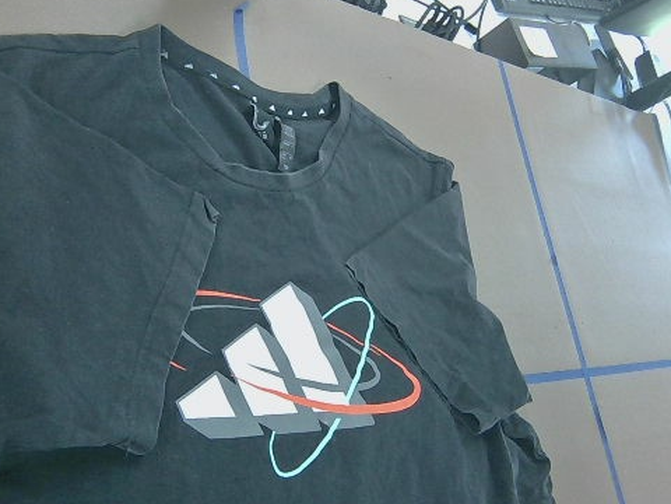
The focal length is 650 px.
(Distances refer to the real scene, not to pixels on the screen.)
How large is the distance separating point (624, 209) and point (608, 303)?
0.185 metres

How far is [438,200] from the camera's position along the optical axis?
0.647 m

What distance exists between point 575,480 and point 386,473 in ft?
0.851

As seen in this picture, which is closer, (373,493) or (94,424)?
(94,424)

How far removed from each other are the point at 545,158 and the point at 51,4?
1.999 ft

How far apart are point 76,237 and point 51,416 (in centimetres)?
12.4

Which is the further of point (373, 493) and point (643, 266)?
point (643, 266)

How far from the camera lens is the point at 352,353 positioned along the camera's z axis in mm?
525

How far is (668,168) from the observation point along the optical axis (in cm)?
109.5

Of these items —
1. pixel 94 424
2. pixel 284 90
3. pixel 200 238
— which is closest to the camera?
pixel 94 424

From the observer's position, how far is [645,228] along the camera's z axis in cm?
96.1

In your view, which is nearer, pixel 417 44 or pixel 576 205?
pixel 417 44

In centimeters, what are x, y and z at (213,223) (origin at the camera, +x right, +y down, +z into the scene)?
(-9.1, -2.1, 48.2)

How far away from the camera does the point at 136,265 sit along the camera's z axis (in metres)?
0.431

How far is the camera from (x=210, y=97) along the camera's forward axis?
0.521 meters

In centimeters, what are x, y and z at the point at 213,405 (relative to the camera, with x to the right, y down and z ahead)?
(-8.3, 10.4, 43.2)

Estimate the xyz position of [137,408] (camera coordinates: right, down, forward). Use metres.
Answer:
(-0.120, 0.095, 0.385)

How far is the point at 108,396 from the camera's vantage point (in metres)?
0.375

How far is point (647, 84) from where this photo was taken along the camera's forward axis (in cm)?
123.7

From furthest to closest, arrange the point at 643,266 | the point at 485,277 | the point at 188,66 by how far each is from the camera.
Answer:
1. the point at 643,266
2. the point at 485,277
3. the point at 188,66

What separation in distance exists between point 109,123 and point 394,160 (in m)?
0.287

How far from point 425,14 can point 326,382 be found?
563 mm

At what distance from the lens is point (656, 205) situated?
1.015 m
